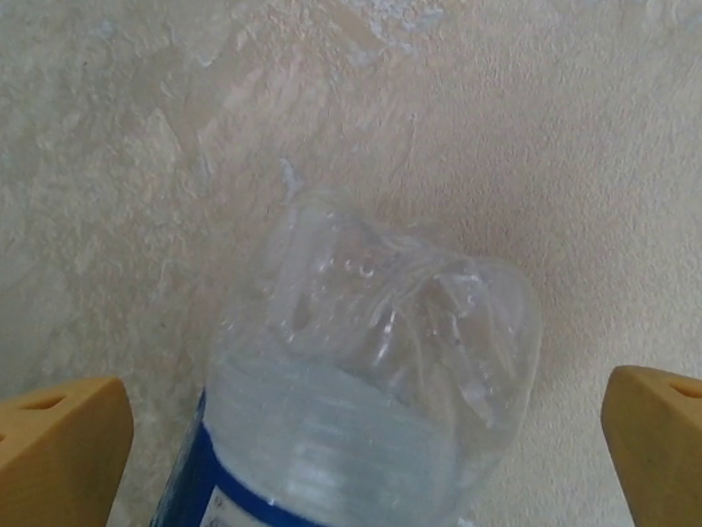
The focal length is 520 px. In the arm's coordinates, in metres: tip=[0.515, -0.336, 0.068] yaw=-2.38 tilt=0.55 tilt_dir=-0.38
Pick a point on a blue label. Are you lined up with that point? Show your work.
Blue label: pixel (231, 499)
Where the gripper would land: (361, 392)
Error right in the image ≈ -0.018 m
Error up in the image ≈ -0.015 m
Image right, in the arm's axes = (cos(yaw), sin(yaw)) = (cos(-2.38), sin(-2.38)) = (-0.724, -0.690)
Image up, in the arm's axes = (-sin(yaw), cos(yaw)) = (0.690, -0.724)
Move = error right * image right + error up * image up = -0.018 * (-0.724, -0.690) + (-0.015) * (0.690, -0.724) = (0.003, 0.023) m
Goal = tip + move = (0.515, -0.336) + (0.003, 0.023) = (0.518, -0.313) m
Distance to move = sqrt(0.003^2 + 0.023^2) = 0.023 m
Lined up (within 0.02 m)? 0.023 >= 0.02, so no
